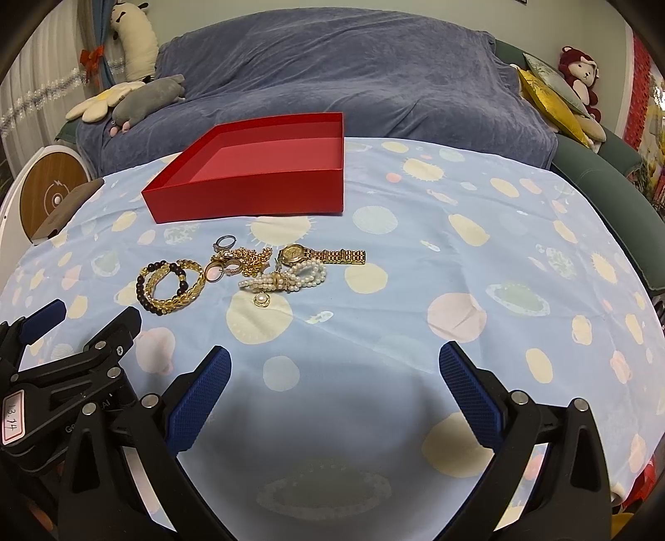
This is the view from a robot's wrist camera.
**Depth of the surface at 250,409 from the viewer?
a. 2 in b. 3 in c. 9 in d. 5 in**
d.

**How far is the surface at 314,465 from where the picture was taken in inches? Roughly is fine.**
4 in

**What's the distance from my viewpoint to the surface at 479,339?
a. 6 in b. 9 in c. 3 in d. 5 in**
a.

**Please compare the surface at 540,297 and the surface at 122,207 and say which is nearer to the camera.
a. the surface at 122,207 b. the surface at 540,297**
b.

